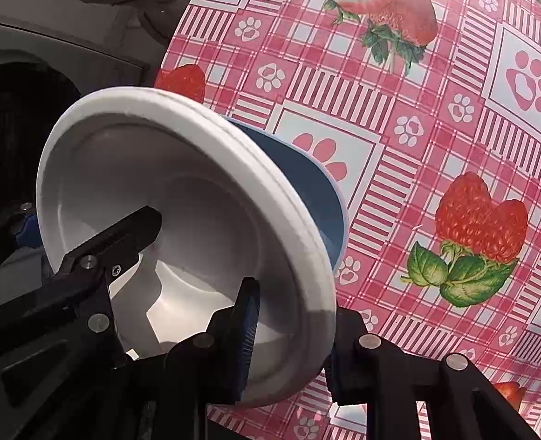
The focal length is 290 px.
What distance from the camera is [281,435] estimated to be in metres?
0.170

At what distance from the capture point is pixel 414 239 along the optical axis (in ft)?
0.480

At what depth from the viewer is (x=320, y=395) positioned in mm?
174

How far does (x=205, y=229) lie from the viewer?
0.424ft

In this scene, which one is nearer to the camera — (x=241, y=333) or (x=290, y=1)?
(x=241, y=333)

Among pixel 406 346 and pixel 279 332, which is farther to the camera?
pixel 406 346

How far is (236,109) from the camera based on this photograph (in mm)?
157

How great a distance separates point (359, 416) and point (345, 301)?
0.322 ft

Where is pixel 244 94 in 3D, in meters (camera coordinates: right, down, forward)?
(-0.016, -0.072, 0.155)

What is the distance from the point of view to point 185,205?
0.127 meters

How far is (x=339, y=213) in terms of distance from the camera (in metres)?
0.155

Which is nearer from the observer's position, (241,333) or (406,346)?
(241,333)

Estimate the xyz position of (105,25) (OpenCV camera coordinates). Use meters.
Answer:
(-0.597, -0.674, 0.717)

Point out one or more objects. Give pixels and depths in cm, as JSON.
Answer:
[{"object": "white bowl", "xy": [188, 197], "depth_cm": 12.5}]

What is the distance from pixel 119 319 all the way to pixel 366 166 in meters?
0.153

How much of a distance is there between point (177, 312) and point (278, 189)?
99 millimetres

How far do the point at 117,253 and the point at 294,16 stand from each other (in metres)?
0.157

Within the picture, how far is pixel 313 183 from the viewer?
0.510 feet
